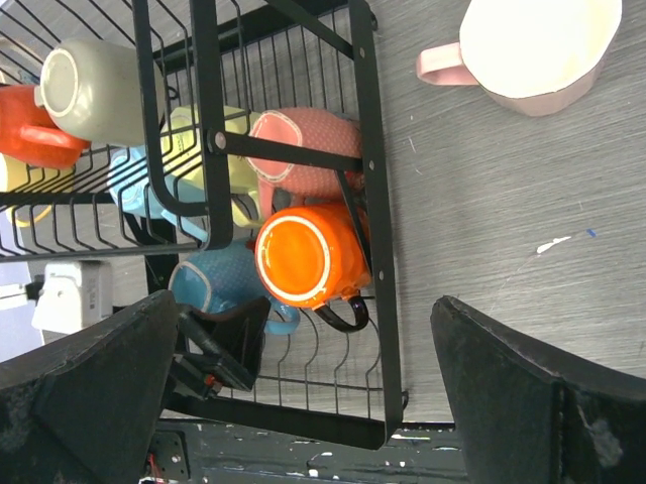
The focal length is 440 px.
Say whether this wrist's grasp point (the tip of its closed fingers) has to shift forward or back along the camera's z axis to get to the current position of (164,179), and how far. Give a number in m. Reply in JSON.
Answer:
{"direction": "forward", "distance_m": 0.051}

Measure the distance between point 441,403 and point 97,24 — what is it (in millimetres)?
667

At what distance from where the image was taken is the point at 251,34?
1.533 ft

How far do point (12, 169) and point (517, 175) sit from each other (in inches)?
15.95

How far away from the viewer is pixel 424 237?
0.414 metres

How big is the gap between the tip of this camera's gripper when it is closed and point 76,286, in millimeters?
187

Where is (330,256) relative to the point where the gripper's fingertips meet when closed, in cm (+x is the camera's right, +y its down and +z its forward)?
(1.3, -0.9, 18.9)

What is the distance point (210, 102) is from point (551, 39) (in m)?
0.197

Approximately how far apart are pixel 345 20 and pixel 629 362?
381 mm

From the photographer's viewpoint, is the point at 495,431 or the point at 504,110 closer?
the point at 495,431

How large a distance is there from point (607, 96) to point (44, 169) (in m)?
0.444

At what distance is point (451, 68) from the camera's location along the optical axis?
299 mm

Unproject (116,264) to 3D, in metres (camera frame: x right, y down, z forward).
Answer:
(-0.308, 0.034, 0.641)

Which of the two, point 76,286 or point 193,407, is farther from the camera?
point 193,407

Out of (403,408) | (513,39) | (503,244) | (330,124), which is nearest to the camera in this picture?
(513,39)

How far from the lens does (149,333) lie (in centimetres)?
12.1

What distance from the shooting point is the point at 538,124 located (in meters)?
0.360

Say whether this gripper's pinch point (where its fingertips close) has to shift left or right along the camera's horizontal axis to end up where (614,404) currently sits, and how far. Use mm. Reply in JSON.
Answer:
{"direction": "right", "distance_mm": 47}

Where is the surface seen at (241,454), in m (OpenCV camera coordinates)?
(-0.104, 0.272, 0.550)

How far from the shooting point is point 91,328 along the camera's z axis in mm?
102

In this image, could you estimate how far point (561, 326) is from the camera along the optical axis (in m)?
0.365

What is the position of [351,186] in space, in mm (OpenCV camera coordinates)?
(24, -47, 366)

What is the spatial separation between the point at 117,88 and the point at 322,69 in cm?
23.8

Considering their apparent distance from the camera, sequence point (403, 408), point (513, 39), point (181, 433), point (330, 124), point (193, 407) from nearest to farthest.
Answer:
point (513, 39) → point (330, 124) → point (403, 408) → point (193, 407) → point (181, 433)

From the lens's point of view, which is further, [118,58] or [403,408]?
[403,408]

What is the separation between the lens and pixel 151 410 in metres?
0.123

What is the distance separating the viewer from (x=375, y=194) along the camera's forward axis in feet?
1.256
